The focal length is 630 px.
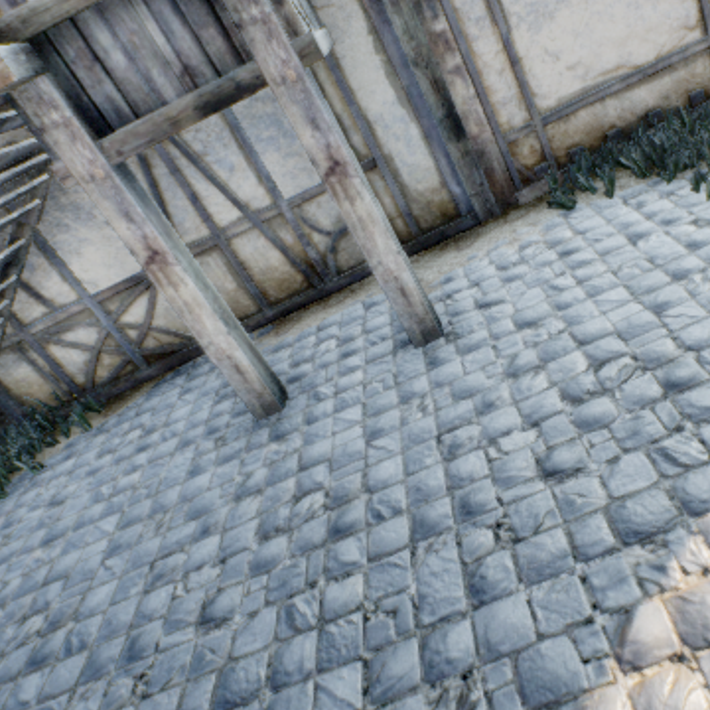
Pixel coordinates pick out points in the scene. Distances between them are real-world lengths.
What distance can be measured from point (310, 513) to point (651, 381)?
211cm

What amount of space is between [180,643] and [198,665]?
0.24 metres

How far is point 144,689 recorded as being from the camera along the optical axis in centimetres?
343

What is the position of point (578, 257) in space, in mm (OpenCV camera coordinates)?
(1766, -770, 4712)

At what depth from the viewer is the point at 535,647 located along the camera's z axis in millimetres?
2451

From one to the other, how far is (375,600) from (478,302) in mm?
2594

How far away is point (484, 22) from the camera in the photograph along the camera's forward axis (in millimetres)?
5373

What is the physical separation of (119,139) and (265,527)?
2579 mm

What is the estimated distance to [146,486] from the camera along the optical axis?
206 inches

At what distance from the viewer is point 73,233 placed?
21.0 ft

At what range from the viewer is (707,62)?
544cm

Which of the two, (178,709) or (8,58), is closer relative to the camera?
(178,709)

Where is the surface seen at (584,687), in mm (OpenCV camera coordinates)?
(834, 1187, 2233)

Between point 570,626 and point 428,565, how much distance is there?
31.4 inches

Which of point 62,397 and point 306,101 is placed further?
point 62,397

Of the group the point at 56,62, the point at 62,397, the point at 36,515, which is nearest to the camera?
the point at 56,62

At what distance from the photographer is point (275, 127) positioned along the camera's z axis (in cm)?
585

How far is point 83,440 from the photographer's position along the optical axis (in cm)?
668

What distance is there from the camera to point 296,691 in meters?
2.91

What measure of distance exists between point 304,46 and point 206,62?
623 millimetres

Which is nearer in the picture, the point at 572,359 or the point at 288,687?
the point at 288,687

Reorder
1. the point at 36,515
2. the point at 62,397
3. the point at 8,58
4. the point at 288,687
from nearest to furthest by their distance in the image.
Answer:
1. the point at 288,687
2. the point at 8,58
3. the point at 36,515
4. the point at 62,397

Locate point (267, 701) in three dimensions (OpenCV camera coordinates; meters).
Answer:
(-0.36, 1.52, 2.96)
